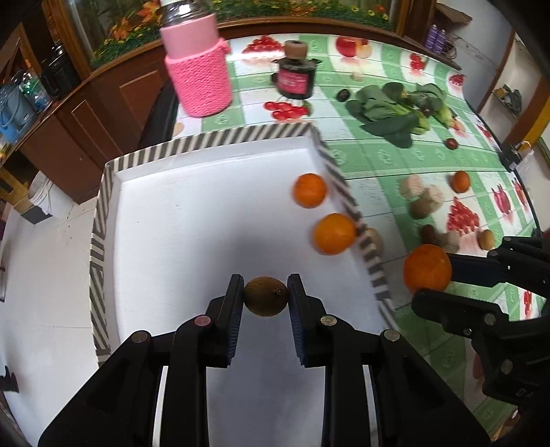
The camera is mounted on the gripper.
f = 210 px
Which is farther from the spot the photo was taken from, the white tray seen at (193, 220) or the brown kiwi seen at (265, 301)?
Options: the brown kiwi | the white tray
the white tray
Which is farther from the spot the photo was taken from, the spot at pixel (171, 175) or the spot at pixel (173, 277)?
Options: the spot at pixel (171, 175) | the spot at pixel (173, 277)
the spot at pixel (171, 175)
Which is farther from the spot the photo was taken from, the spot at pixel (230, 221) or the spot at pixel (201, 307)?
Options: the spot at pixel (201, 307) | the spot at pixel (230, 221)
the spot at pixel (230, 221)
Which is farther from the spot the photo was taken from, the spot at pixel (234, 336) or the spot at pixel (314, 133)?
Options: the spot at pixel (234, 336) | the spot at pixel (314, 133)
the spot at pixel (314, 133)
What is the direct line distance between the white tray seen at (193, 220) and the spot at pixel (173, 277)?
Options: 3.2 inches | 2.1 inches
2.1 inches
